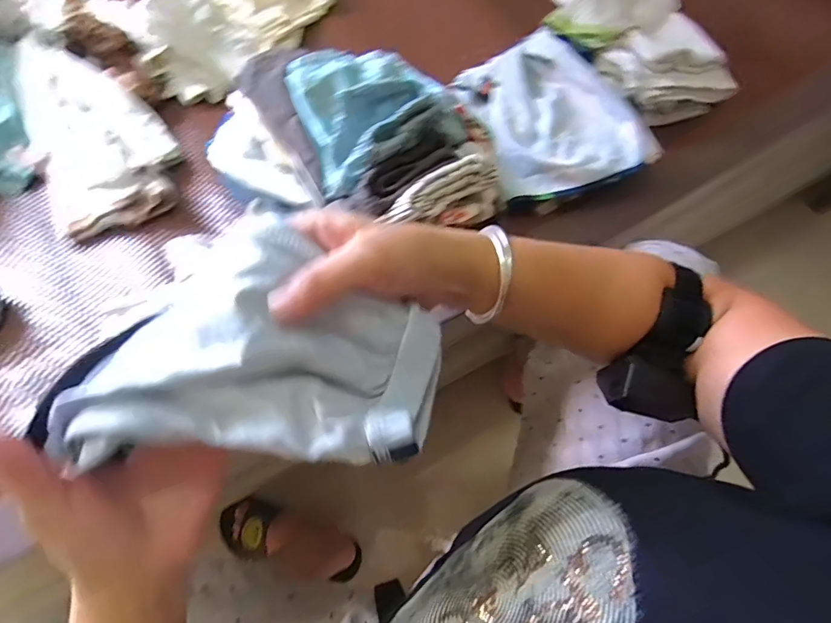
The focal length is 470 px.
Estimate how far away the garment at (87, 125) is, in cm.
56.0
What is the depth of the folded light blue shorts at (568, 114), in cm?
53.1
